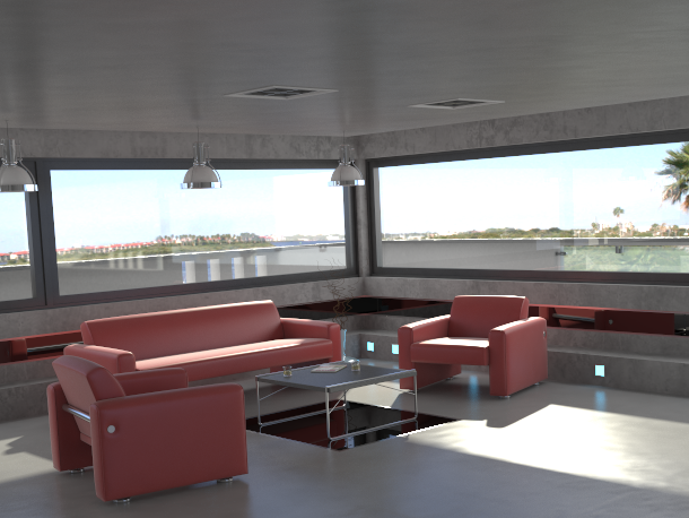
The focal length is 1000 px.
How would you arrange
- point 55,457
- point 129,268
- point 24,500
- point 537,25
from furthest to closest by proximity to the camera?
1. point 129,268
2. point 55,457
3. point 24,500
4. point 537,25

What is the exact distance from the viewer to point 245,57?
5.33m

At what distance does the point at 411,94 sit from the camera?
7.36 meters

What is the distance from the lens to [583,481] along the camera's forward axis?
6.45m

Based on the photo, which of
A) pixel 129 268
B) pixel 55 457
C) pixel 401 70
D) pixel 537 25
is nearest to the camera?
pixel 537 25

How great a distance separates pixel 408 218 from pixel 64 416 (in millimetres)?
6166

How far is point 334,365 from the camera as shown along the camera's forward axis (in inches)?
354

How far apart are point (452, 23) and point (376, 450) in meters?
3.89

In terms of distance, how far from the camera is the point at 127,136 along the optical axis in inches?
417

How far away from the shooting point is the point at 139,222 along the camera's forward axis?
10.9 meters

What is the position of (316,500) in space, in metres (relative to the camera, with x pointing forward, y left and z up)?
(6.29, 0.18, -1.53)

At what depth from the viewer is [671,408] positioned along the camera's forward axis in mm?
8552

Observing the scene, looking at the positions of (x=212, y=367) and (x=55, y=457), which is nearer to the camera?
(x=55, y=457)

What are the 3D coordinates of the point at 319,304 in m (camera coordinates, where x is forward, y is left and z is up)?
(12.35, 0.31, -0.57)

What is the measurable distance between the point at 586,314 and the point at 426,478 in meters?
4.24

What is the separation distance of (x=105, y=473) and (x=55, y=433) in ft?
3.30

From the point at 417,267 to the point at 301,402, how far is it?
3298 mm

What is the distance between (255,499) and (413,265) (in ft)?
20.9

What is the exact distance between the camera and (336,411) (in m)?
9.13

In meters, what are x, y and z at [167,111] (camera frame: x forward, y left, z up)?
(7.89, 1.37, 1.14)

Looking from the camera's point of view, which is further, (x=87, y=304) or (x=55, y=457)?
(x=87, y=304)

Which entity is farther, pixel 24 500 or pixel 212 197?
pixel 212 197

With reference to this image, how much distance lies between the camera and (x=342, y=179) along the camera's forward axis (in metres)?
10.4
